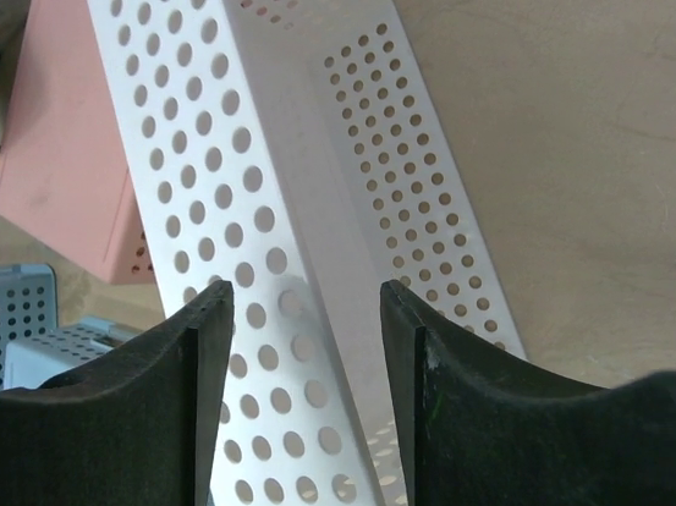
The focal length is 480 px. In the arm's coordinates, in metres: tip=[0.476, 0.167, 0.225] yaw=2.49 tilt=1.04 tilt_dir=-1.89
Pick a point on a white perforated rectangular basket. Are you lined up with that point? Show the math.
White perforated rectangular basket: pixel (328, 88)
Going straight down, the gripper lands at: (306, 289)
Gap right in the picture ≈ -0.086 m (as if seen from straight overhead; perspective puts the point's pixel right of the landing spot)
Gap up in the picture ≈ 0.143 m
Picture right, in the arm's axes = (cos(yaw), sin(yaw)) = (cos(2.49), sin(2.49)) = (-0.795, 0.606)
Picture up, in the arm's axes = (-sin(yaw), cos(yaw)) = (-0.606, -0.795)
Move = gap right * picture right + gap up * picture up = -0.086 * (-0.795, 0.606) + 0.143 * (-0.606, -0.795) = (-0.018, -0.166) m
Goal = tip + move = (0.476, 0.167) + (-0.018, -0.166) = (0.458, 0.001) m
Length of the move = sqrt((-0.018)^2 + (-0.166)^2) = 0.167 m
Lined up (within 0.02 m)? 0.167 >= 0.02, so no
